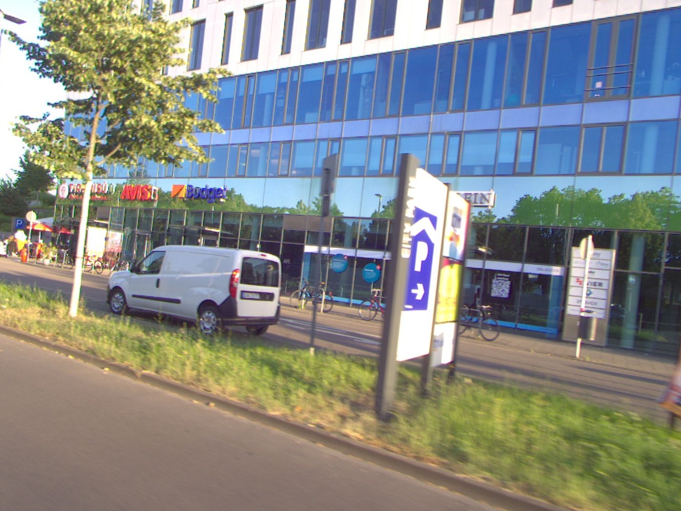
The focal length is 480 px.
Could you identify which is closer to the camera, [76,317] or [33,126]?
[76,317]

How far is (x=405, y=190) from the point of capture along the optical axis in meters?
5.26

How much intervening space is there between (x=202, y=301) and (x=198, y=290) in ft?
0.89

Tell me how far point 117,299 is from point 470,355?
28.7 feet

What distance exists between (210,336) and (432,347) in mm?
4271

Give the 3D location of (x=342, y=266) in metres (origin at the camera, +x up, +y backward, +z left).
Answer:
(-0.48, -21.08, -0.07)

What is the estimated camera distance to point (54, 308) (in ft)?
32.6

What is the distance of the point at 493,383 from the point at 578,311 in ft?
30.8

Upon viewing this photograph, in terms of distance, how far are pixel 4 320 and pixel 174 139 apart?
438cm

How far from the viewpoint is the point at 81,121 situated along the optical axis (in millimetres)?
9377

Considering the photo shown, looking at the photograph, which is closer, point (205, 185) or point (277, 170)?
point (277, 170)

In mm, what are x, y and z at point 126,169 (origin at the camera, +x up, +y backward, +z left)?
(1643, -9305, 4239)

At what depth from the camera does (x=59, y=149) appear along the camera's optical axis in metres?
9.85

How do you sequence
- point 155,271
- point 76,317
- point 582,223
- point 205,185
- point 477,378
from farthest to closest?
1. point 205,185
2. point 582,223
3. point 155,271
4. point 76,317
5. point 477,378

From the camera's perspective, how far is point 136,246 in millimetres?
27780

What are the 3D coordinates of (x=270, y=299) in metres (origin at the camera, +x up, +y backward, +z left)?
(-0.94, -10.43, 1.56)

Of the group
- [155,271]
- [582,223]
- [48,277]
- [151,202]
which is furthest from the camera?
[151,202]

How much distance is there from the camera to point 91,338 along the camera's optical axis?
284 inches

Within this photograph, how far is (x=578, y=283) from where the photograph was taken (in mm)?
16141

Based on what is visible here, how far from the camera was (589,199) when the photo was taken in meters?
16.7

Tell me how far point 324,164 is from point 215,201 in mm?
18436

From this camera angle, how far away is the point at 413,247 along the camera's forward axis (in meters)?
5.74

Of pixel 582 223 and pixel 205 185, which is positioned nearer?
pixel 582 223
